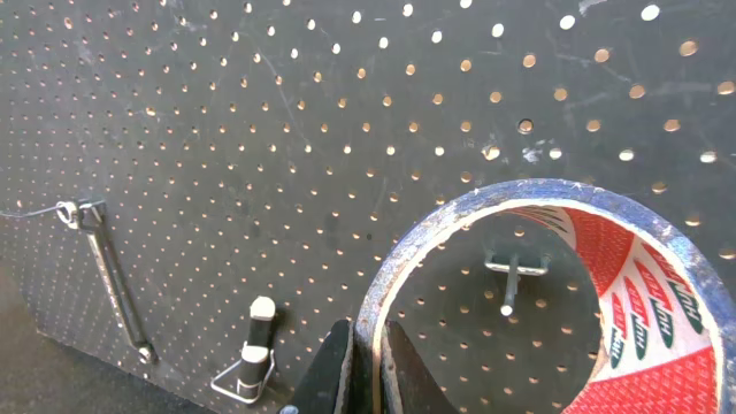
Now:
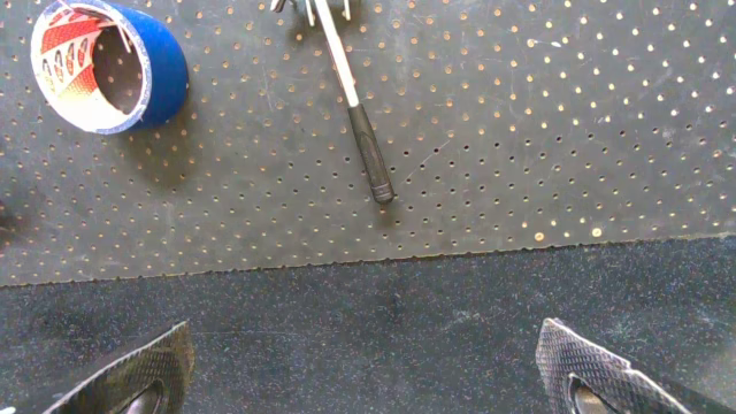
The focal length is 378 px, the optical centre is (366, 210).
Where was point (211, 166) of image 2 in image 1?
out of view
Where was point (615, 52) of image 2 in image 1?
out of view
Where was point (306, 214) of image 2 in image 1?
out of view
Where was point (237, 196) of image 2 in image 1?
out of view
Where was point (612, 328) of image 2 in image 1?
out of view
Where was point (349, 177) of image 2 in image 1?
out of view
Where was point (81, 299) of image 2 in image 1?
out of view
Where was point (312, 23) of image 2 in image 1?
out of view
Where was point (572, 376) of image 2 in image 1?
on the gripper
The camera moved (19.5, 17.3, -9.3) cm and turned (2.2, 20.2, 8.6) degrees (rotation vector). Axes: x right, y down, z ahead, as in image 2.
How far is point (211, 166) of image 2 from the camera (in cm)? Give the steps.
Match in image 1: out of view, so can't triangulate
Depth ≈ 34.2 cm
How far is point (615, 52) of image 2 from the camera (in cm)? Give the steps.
Match in image 1: out of view, so can't triangulate
Depth ≈ 29.0 cm
